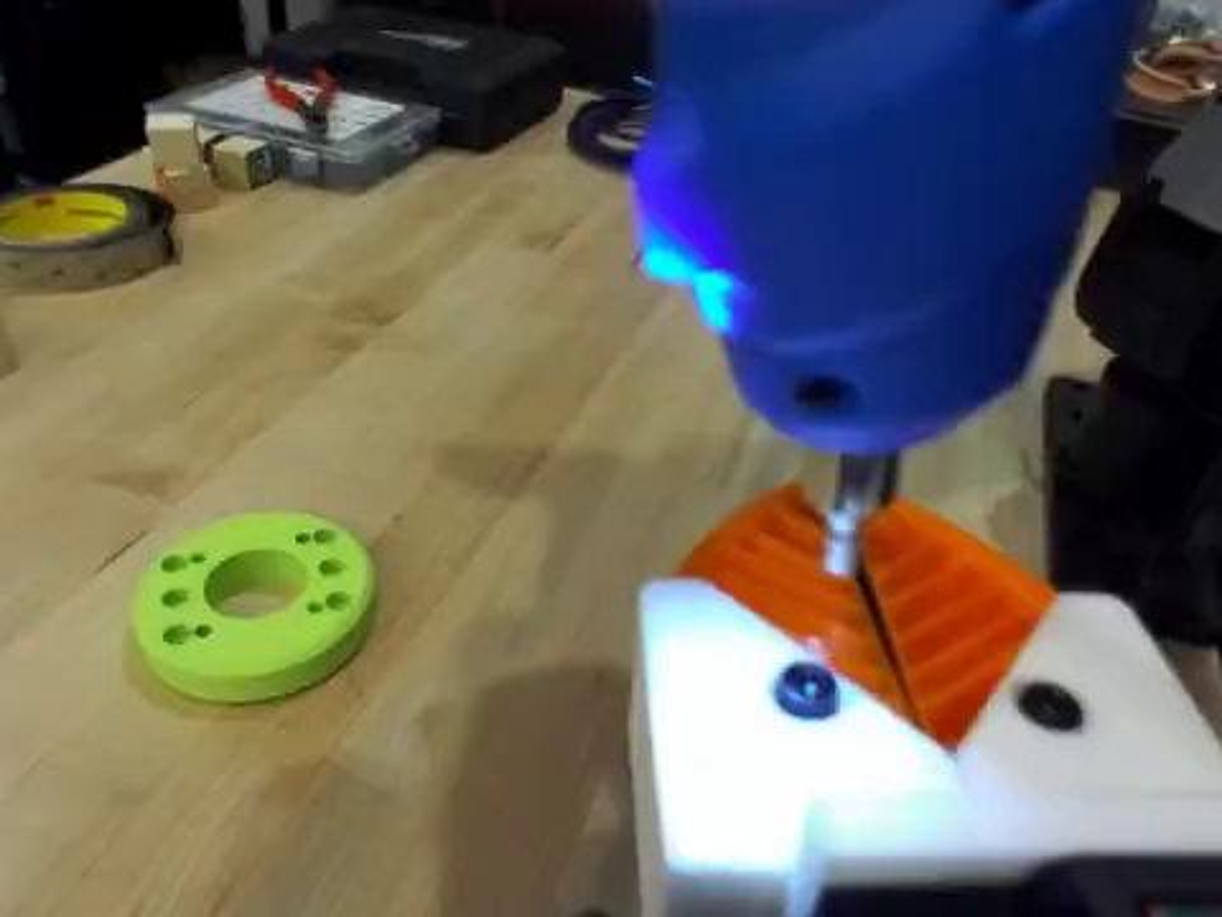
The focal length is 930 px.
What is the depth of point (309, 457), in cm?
45.2
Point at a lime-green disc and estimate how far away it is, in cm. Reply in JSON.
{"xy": [250, 610], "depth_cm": 36.8}
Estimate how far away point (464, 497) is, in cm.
43.7
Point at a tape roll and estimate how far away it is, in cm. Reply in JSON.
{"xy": [64, 238], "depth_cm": 58.7}
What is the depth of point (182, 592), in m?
0.353
